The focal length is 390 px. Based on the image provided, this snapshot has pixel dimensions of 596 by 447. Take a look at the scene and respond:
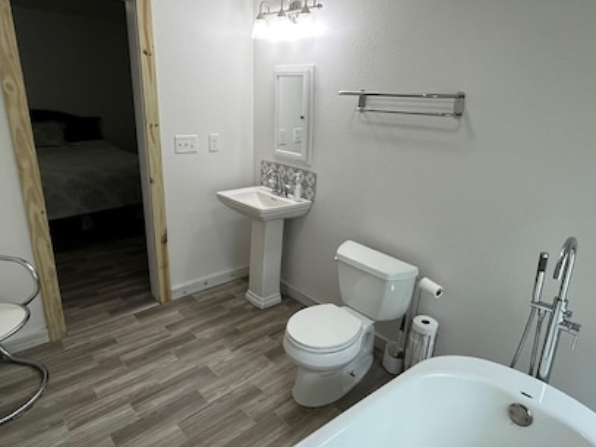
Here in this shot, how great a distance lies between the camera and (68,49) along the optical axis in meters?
4.99

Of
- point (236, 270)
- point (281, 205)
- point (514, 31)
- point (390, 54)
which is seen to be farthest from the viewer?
point (236, 270)

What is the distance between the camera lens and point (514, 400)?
57.3 inches

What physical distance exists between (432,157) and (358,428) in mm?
1307

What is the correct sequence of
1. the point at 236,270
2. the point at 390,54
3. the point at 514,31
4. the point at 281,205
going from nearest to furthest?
the point at 514,31 < the point at 390,54 < the point at 281,205 < the point at 236,270

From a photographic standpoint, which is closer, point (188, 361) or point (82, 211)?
point (188, 361)

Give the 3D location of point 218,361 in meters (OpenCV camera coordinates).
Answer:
(-0.47, 0.81, 2.33)

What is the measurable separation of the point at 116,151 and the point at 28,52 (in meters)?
1.87

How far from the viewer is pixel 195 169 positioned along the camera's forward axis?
2786 millimetres

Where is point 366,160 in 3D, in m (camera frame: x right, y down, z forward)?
(0.40, -0.37, 2.30)

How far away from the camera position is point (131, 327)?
2611mm

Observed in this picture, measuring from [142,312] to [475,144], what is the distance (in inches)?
93.0

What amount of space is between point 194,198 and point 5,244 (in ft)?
3.75

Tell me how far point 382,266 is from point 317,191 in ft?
2.63

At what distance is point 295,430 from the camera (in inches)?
74.5

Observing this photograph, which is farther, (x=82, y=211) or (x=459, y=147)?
(x=82, y=211)

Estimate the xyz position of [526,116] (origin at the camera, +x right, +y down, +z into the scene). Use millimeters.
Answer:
(961, -451, 1650)

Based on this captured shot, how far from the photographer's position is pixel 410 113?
2027 millimetres

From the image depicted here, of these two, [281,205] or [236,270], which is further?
[236,270]

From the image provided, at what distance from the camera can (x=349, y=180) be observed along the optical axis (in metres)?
2.42

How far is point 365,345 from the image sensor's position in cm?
215

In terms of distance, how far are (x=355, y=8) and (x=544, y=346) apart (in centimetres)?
188

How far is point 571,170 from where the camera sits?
1.57 metres
